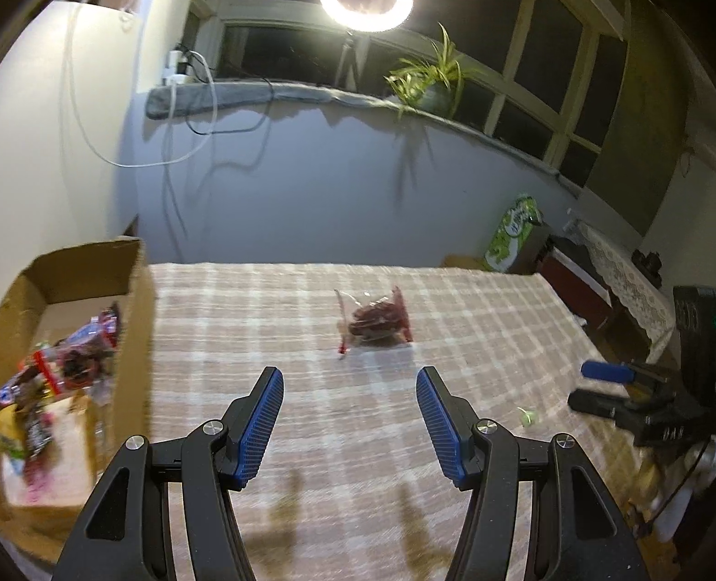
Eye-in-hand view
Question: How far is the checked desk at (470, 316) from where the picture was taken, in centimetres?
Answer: 32.7 centimetres

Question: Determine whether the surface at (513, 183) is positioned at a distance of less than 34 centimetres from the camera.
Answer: no

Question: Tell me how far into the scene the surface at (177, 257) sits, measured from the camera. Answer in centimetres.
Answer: 67.5 centimetres

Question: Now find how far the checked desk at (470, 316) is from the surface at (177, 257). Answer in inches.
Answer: 29.4 inches

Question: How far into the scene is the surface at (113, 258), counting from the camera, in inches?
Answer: 7.5 inches

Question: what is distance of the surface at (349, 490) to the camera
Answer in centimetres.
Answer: 15.3 centimetres

